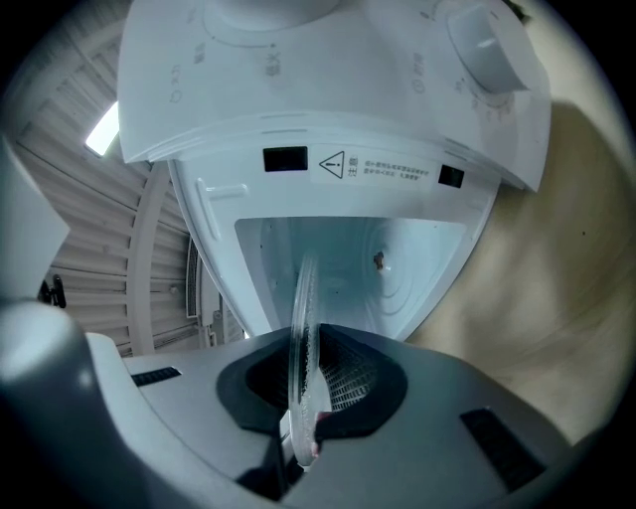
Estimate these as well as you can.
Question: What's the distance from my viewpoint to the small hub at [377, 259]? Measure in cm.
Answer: Approximately 28 centimeters.

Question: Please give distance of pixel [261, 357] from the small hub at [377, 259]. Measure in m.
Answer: Approximately 0.27 meters.

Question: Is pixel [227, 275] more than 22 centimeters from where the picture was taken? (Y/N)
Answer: N.

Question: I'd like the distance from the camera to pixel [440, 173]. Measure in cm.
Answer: Approximately 7 centimeters.

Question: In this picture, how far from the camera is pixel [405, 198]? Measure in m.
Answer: Approximately 0.08 meters.

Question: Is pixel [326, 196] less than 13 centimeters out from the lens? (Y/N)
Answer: Y.

